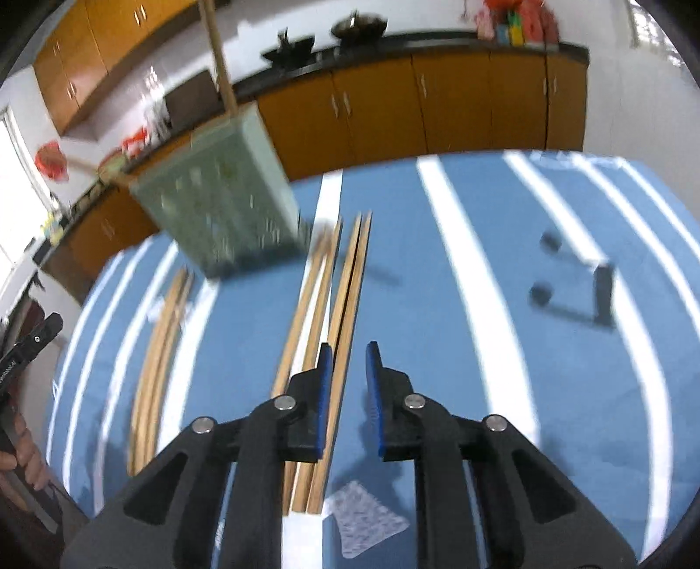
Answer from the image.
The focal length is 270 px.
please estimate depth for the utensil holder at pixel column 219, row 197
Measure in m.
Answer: 0.199 m
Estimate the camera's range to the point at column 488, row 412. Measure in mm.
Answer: 133 mm
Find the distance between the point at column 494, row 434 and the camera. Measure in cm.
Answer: 6.0 cm
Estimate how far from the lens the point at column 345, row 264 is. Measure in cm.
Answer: 23.5 cm
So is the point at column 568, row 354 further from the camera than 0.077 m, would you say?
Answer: Yes
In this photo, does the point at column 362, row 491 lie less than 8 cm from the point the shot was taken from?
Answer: No
